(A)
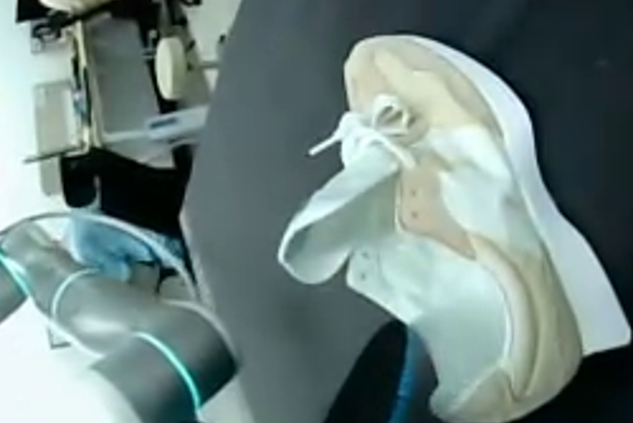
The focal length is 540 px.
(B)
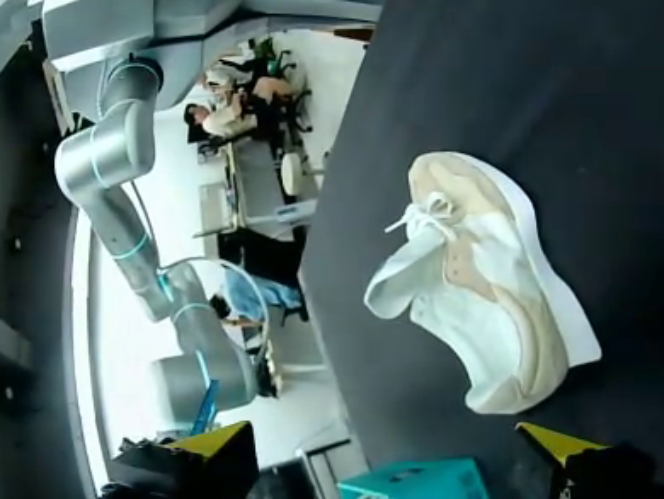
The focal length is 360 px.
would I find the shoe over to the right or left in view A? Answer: right
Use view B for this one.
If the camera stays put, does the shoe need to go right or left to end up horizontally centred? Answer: left
